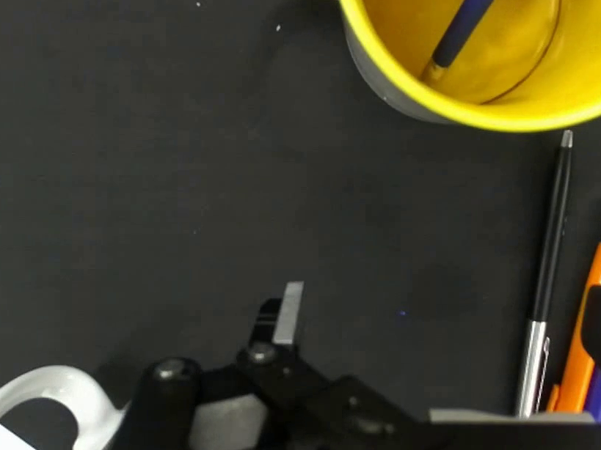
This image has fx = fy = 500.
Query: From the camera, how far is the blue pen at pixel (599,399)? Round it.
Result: roughly 0.20 metres
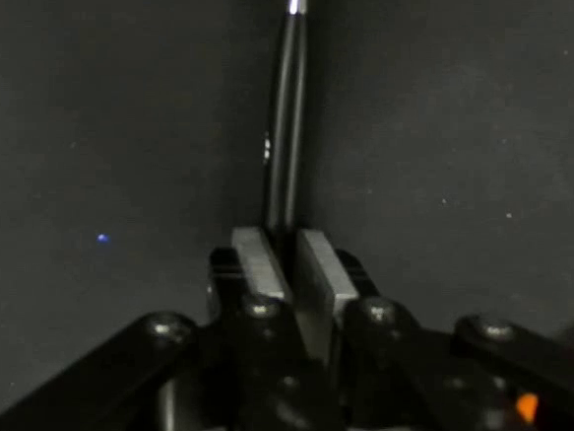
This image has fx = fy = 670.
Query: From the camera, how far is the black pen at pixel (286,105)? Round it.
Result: roughly 0.15 metres
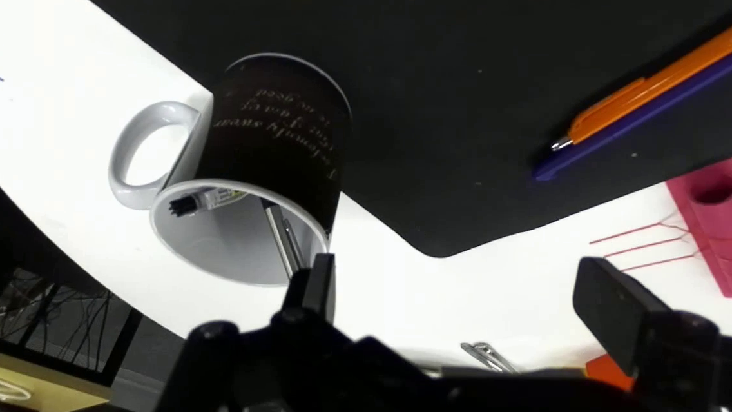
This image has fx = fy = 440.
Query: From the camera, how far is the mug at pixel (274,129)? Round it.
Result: roughly 0.21 metres
